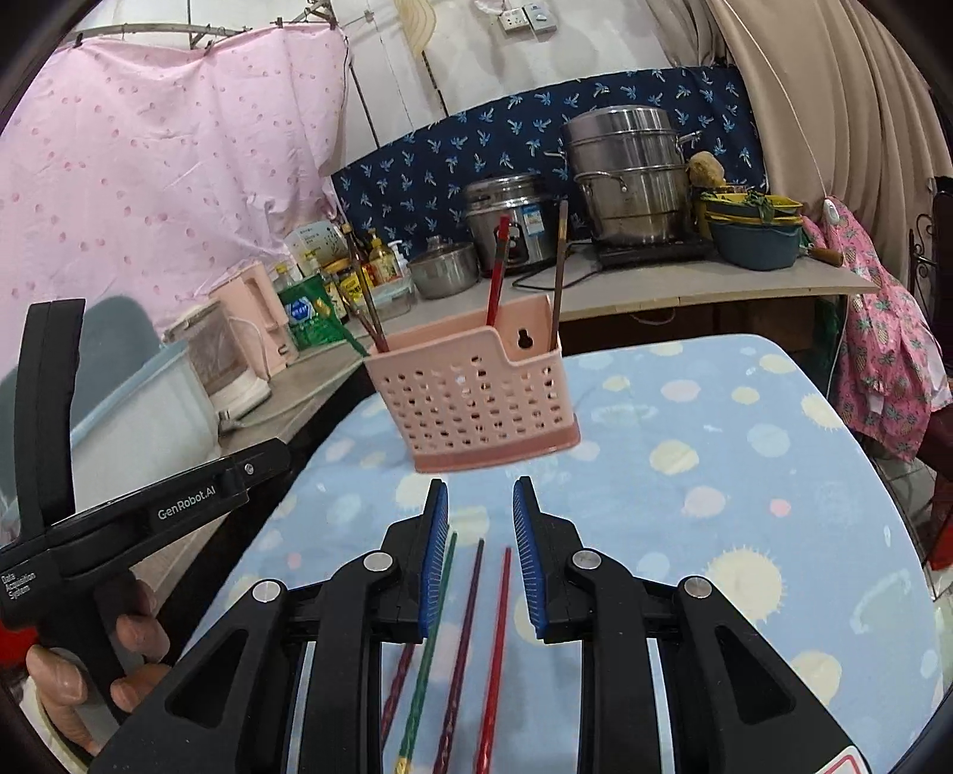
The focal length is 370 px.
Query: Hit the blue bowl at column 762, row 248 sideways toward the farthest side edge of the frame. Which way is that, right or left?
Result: Left.
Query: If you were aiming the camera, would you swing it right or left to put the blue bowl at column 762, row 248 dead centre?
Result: Right.
